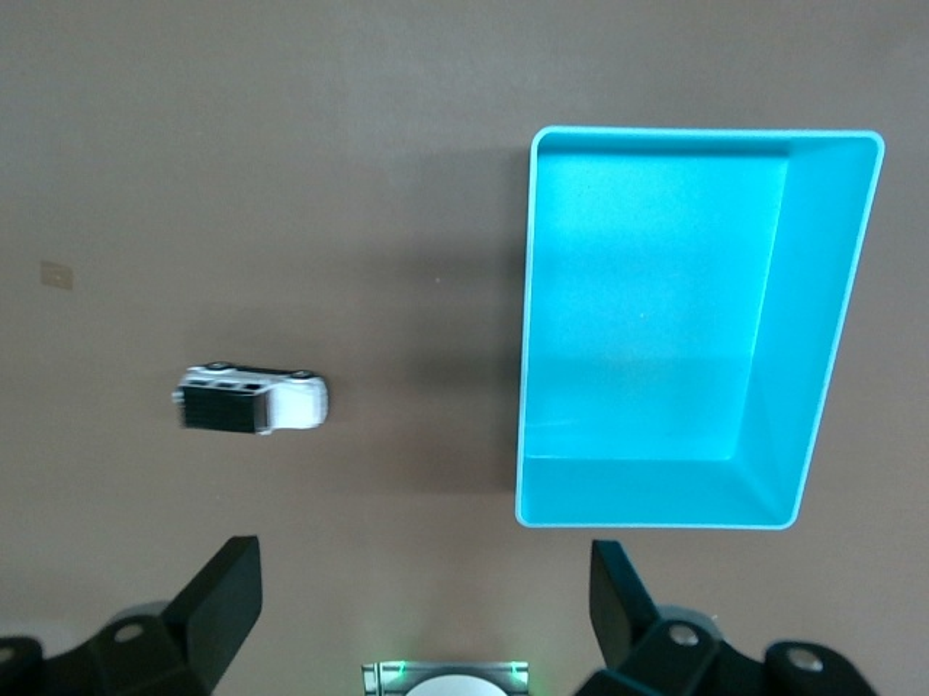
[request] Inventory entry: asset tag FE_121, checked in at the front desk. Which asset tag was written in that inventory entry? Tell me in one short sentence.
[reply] The asset tag is FE_121.
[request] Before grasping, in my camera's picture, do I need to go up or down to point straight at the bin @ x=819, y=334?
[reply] up
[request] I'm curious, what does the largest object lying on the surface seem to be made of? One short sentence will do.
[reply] It seems to be made of smooth plastic.
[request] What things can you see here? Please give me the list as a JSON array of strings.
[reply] ["blue open container", "white and black toy vehicle", "black gripper fingers"]
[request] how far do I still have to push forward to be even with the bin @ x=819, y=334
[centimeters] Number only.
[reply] 27.8
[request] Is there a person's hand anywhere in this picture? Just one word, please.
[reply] No
